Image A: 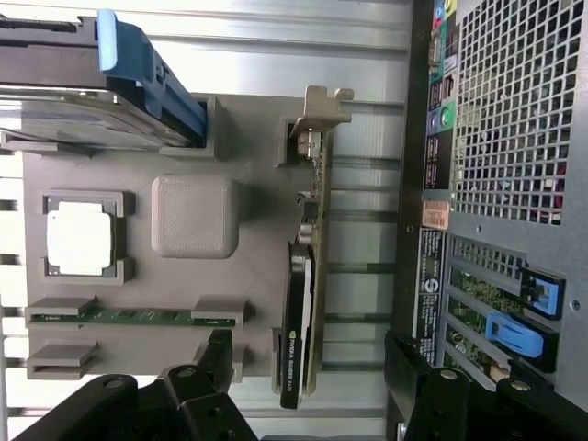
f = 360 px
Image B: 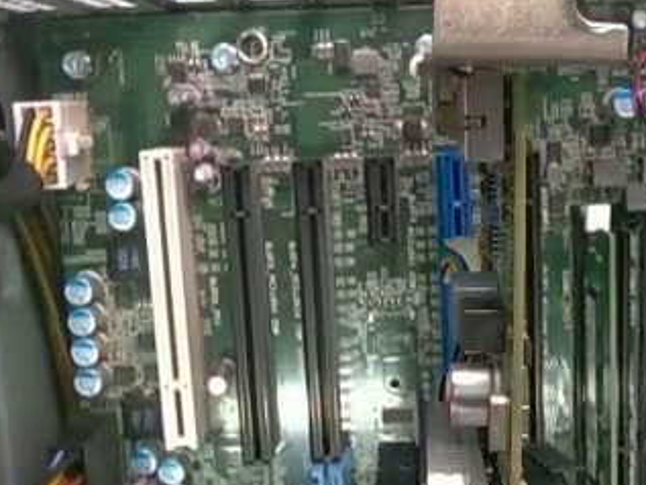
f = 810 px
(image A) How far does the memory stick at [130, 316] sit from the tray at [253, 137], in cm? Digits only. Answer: 15.2
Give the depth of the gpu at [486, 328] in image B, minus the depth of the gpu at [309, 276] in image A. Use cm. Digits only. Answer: -6.3
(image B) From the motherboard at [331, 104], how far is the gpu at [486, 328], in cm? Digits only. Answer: 11.8
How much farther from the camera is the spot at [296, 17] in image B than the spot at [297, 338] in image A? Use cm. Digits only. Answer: 3.2
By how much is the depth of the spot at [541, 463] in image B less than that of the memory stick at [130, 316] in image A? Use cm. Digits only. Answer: 11.6
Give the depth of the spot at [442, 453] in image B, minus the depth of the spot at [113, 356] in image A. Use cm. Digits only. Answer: -13.9
